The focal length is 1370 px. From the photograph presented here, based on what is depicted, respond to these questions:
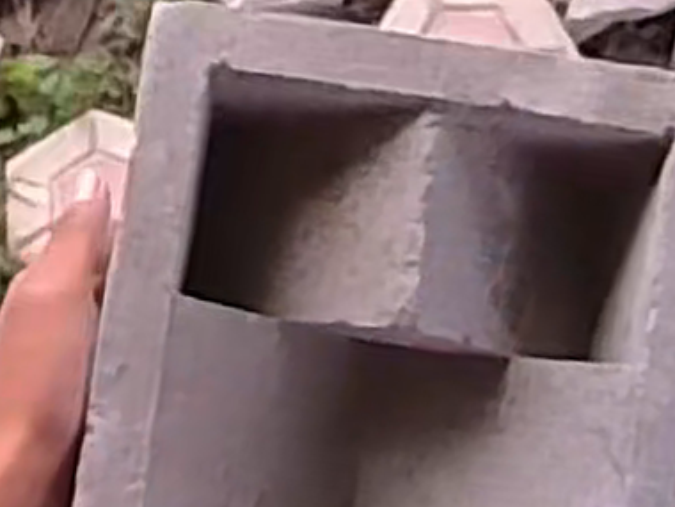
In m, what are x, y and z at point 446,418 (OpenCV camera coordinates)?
(0.039, 0.061, 0.511)

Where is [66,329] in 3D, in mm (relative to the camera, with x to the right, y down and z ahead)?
(-92, 26, 459)

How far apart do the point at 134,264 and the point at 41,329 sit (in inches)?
1.52

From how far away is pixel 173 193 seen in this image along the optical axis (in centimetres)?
46.7

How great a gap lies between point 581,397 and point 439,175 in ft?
0.294

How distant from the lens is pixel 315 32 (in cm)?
47.9

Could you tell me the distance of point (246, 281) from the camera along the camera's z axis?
1.847ft

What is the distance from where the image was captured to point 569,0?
1543mm

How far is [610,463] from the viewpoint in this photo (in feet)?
1.541

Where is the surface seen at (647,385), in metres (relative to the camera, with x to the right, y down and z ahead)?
(0.102, 0.044, 0.472)

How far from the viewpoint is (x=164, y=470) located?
0.462 meters

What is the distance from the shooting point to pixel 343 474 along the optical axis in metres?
0.520

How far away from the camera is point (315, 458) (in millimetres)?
511

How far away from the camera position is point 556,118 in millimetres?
480
